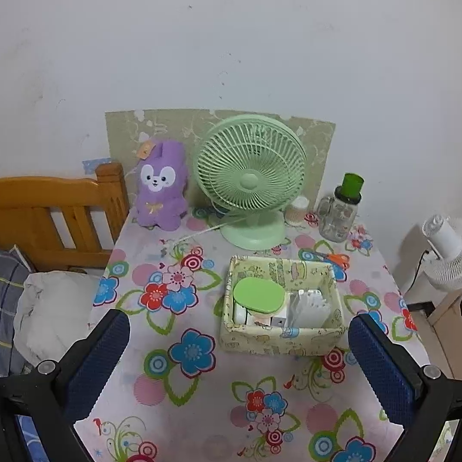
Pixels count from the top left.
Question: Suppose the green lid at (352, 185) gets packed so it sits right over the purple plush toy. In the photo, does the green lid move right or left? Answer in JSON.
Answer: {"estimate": "left"}

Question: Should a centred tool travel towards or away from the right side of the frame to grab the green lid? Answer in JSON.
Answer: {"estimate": "towards"}

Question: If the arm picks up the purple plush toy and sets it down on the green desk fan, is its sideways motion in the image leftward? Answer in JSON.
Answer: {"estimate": "no"}

